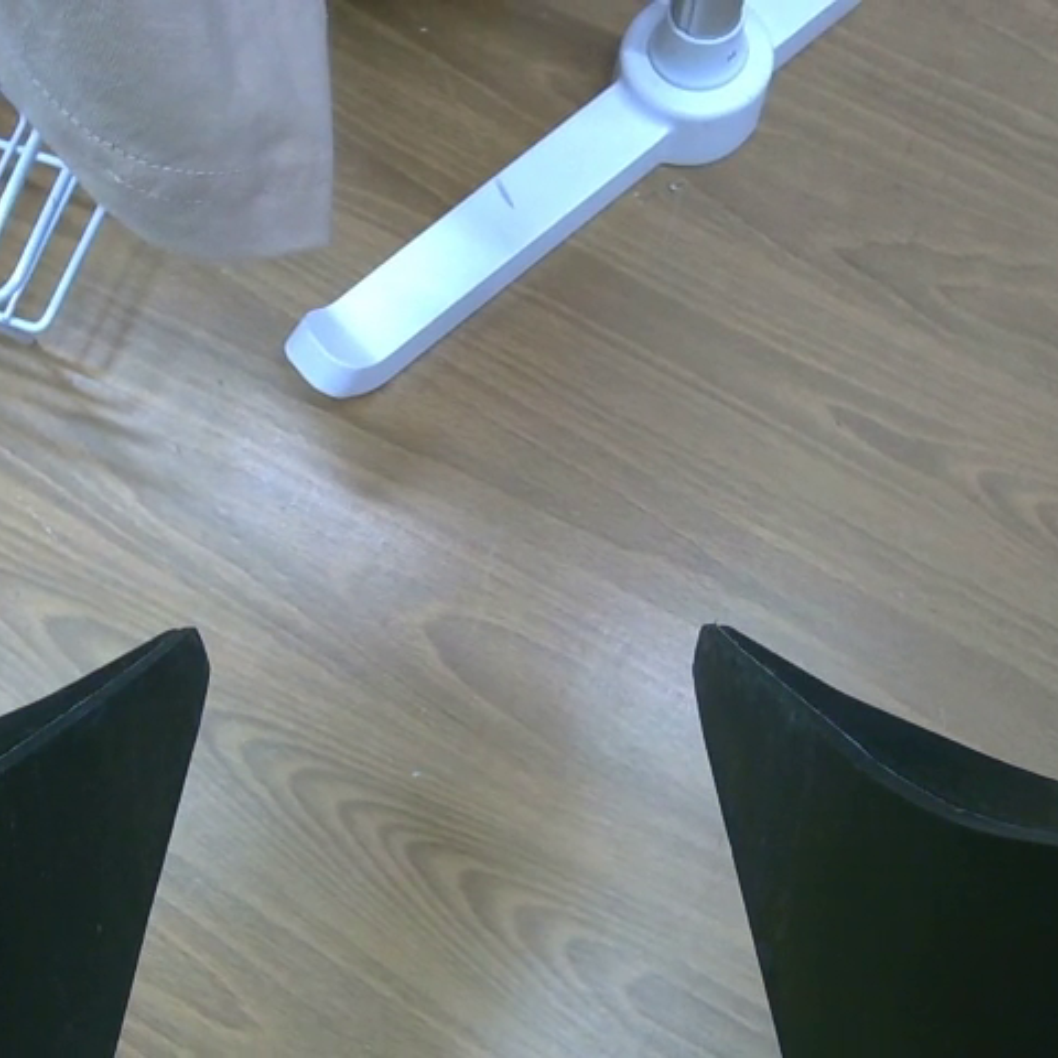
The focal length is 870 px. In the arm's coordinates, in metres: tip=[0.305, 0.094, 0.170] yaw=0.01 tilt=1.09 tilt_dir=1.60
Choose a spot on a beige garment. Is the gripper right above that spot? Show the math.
Beige garment: at (188, 109)
Spot straight below the gripper: (475, 686)
Gap right in the picture ≈ -0.047 m
Gap up in the picture ≈ 0.099 m
Picture right, in the arm's axes = (cos(yaw), sin(yaw)) = (cos(0.01), sin(0.01)) = (1.000, 0.010)
Picture up, in the arm's axes = (-sin(yaw), cos(yaw)) = (-0.010, 1.000)
Move = gap right × picture right + gap up × picture up = -0.047 × (1.000, 0.010) + 0.099 × (-0.010, 1.000) = (-0.048, 0.099) m
New position = tip + move = (0.305, 0.094) + (-0.048, 0.099) = (0.257, 0.193) m
Length of the move = √((-0.048)² + 0.099²) = 0.110 m
Lined up (within 0.02 m)? 0.110 ≥ 0.02, so no
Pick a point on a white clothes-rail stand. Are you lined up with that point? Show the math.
White clothes-rail stand: at (702, 60)
Spot straight below the gripper: (475, 686)
Gap right in the picture ≈ 0.083 m
Gap up in the picture ≈ 0.214 m
Picture right, in the arm's axes = (cos(yaw), sin(yaw)) = (cos(0.01), sin(0.01)) = (1.000, 0.010)
Picture up, in the arm's axes = (-sin(yaw), cos(yaw)) = (-0.010, 1.000)
Move = gap right × picture right + gap up × picture up = 0.083 × (1.000, 0.010) + 0.214 × (-0.010, 1.000) = (0.081, 0.215) m
New position = tip + move = (0.305, 0.094) + (0.081, 0.215) = (0.386, 0.309) m
Length of the move = √(0.081² + 0.215²) = 0.230 m
Lined up (within 0.02 m)? 0.230 ≥ 0.02, so no
